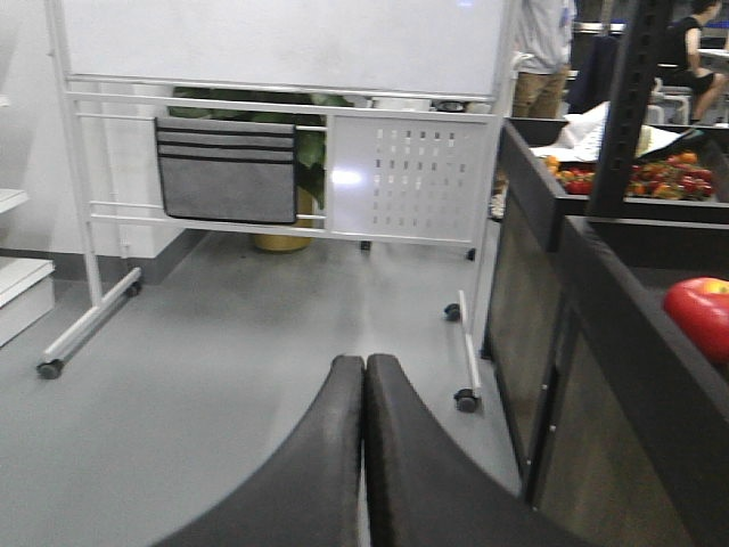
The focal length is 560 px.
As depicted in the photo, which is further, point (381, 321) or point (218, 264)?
point (218, 264)

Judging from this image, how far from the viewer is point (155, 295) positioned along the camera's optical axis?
2.139 m

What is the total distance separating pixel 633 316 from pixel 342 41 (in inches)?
42.87

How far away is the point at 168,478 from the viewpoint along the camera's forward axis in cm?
133.3

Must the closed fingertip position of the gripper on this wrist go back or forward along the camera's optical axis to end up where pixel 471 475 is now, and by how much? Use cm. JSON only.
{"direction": "back", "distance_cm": 4.6}

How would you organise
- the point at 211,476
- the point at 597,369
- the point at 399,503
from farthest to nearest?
the point at 211,476 → the point at 597,369 → the point at 399,503

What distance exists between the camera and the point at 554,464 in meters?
1.012

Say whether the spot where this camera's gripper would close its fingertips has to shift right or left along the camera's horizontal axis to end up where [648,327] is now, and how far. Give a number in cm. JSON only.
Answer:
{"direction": "right", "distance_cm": 30.3}

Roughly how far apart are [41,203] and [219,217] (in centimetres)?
89.1

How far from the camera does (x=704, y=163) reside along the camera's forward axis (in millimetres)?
1388

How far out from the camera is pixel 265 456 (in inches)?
55.36

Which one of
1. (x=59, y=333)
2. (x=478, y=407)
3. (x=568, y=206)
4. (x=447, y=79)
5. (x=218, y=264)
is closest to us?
(x=568, y=206)

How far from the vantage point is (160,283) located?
223.5cm

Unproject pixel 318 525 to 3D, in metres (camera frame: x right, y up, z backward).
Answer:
(-0.005, -0.029, -0.061)

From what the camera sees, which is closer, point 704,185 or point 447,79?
point 704,185

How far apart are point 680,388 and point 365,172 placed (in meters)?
1.165

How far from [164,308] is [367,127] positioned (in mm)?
1043

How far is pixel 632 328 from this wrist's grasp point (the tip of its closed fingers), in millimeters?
606

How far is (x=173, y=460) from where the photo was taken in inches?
54.39

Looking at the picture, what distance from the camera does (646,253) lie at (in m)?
0.883

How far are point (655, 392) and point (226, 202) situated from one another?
1.325m

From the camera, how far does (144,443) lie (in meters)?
1.429

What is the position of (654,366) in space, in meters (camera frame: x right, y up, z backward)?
(0.300, -0.114, -0.587)

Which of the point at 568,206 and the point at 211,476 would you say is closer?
the point at 568,206

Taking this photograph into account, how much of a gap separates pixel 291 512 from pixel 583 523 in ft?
3.112

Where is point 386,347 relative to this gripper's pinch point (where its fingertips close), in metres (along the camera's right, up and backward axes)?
(0.078, -0.274, -1.765)

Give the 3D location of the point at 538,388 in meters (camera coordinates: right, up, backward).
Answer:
(0.371, -0.280, -1.202)
